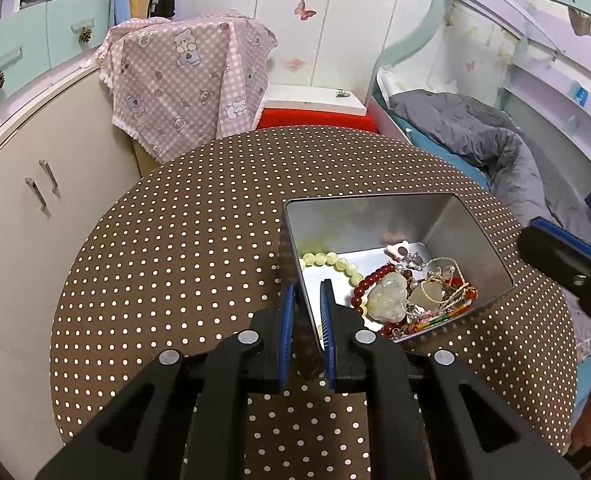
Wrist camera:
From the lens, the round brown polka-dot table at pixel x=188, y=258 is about 0.194 meters away.
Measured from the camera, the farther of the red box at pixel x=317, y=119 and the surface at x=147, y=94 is the red box at pixel x=317, y=119.
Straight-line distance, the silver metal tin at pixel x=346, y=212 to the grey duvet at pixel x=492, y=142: 1.085 meters.
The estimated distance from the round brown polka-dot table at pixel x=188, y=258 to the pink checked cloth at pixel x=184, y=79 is 0.757 meters.
